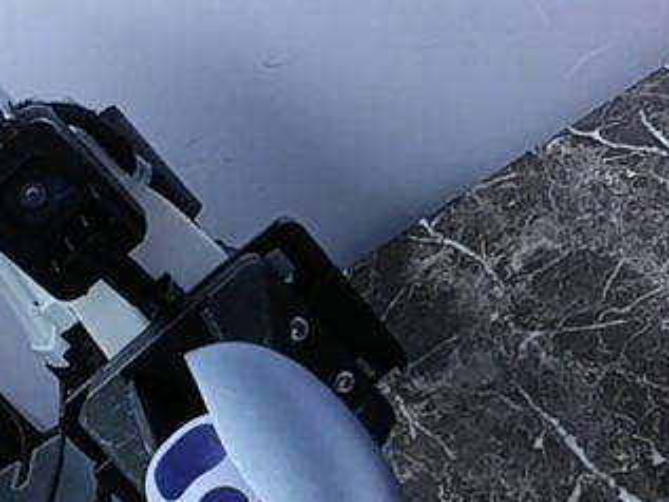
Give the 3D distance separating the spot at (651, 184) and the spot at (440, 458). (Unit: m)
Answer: 0.26 m.
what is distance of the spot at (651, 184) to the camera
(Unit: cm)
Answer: 50 cm.
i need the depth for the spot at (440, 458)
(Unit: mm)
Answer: 408 mm.
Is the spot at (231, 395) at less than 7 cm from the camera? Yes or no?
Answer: No.
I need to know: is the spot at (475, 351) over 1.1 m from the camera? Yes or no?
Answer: No.
